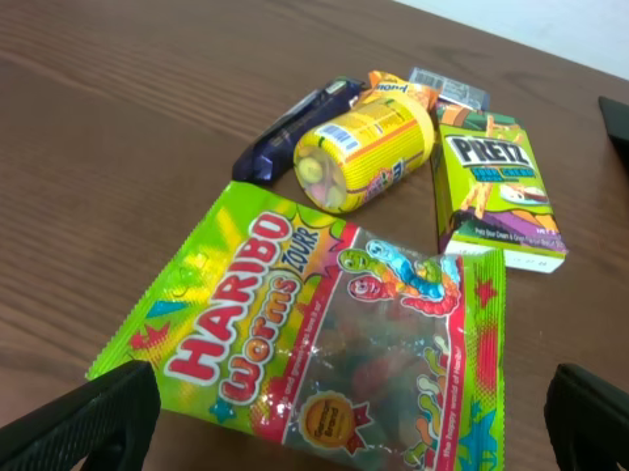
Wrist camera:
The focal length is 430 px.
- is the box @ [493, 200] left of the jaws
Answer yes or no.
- No
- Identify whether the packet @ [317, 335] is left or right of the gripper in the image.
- Hmm, left.
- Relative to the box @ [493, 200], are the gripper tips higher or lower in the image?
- In the image, the gripper tips appear lower than the box @ [493, 200].
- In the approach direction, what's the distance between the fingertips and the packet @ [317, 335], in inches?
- Around 3.7 inches forward.
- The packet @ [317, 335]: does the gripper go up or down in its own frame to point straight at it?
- Move the gripper down.
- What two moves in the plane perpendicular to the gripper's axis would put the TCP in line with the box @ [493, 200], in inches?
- It's 3.8 inches right and 1.2 inches down.
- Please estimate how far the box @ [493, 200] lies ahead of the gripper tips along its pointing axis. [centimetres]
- The box @ [493, 200] is 19.4 centimetres ahead.
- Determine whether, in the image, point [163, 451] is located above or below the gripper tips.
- In the image, point [163, 451] is below the gripper tips.
